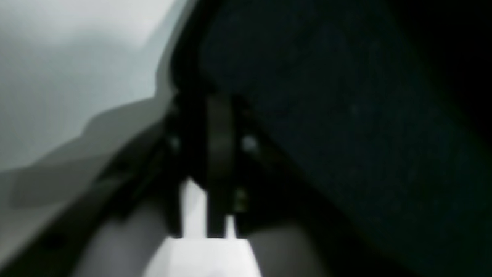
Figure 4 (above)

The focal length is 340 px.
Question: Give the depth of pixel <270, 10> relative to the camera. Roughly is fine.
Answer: About 12 centimeters from the camera.

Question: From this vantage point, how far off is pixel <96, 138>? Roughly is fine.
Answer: It's roughly 11 centimeters from the lens.

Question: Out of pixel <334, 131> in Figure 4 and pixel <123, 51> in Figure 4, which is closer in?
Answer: Pixel <123, 51> in Figure 4 is closer.

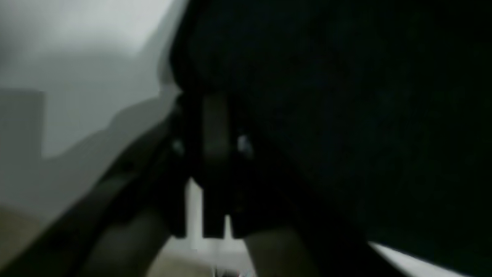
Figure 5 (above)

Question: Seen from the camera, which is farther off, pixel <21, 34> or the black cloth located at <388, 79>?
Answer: The black cloth located at <388, 79>.

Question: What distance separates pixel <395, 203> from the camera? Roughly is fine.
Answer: The depth is 15 centimeters.

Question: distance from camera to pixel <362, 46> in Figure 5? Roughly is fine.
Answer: It's roughly 13 centimeters from the lens.

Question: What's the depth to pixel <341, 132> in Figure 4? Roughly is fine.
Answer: 14 centimeters, roughly.

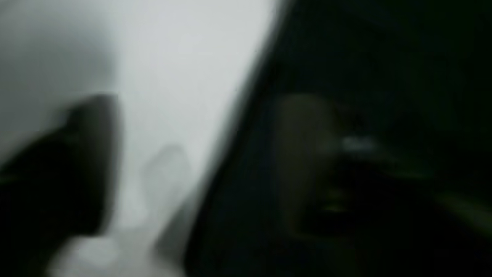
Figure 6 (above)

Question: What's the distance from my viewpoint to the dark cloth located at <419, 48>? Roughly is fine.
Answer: 25 centimeters or so.

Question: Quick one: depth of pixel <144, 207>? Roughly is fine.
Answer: Around 21 centimeters.

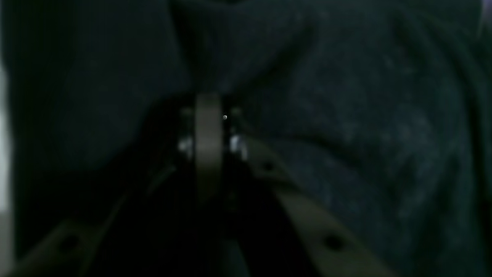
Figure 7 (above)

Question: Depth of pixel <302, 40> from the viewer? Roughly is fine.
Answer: Pixel <302, 40> sits about 13 centimeters away.

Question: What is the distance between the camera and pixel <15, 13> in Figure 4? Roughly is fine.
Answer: Maybe 9 centimeters.

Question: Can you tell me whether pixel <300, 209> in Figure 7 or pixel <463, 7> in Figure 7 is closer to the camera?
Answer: Pixel <300, 209> in Figure 7 is nearer.

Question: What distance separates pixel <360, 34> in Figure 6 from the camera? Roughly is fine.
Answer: Somewhere near 24 centimeters.

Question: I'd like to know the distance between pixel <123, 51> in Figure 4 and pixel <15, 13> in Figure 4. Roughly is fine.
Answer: About 3 centimeters, straight-line.

